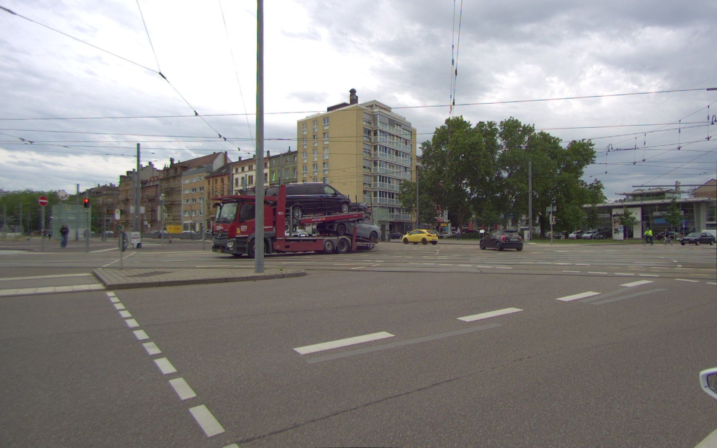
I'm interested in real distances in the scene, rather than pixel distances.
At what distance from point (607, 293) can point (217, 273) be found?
350 inches

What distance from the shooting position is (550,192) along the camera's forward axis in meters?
61.6

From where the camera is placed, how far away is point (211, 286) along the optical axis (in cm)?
789

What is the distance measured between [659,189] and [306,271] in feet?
317

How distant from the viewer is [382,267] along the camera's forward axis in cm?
1163

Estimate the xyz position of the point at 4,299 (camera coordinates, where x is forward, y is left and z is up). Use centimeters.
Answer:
(638, 620, -121)

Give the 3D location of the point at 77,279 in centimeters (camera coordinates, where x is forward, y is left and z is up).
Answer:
(841, 648, -117)

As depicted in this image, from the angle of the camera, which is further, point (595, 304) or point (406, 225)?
point (406, 225)

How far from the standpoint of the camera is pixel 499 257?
52.5 ft

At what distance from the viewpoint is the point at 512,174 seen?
191 feet

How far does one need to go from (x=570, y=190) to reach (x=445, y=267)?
59.0 m

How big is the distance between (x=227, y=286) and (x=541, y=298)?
21.3 feet

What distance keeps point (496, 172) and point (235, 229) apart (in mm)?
57774

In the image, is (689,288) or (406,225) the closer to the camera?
(689,288)

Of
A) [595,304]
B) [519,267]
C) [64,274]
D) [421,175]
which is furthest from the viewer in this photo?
[421,175]

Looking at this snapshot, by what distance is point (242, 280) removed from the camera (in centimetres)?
864

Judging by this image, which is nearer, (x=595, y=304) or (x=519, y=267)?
(x=595, y=304)

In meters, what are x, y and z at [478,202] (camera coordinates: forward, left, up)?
(60.90, -19.40, 3.79)

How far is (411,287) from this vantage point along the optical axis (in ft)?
27.0

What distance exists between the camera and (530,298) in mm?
7162

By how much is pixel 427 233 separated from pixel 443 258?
21.1m

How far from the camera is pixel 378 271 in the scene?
10609mm

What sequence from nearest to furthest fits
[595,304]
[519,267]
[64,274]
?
[595,304] → [64,274] → [519,267]
